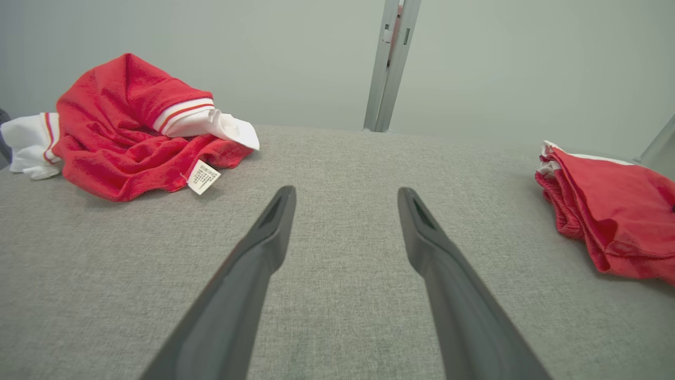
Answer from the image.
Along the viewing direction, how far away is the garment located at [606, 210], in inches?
8.9in

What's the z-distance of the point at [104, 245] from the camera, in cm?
19.0cm

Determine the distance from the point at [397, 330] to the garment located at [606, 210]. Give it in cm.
22.8cm

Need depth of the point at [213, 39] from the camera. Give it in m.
0.583m

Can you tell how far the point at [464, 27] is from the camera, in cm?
60.5cm

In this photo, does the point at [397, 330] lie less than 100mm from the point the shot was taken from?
no

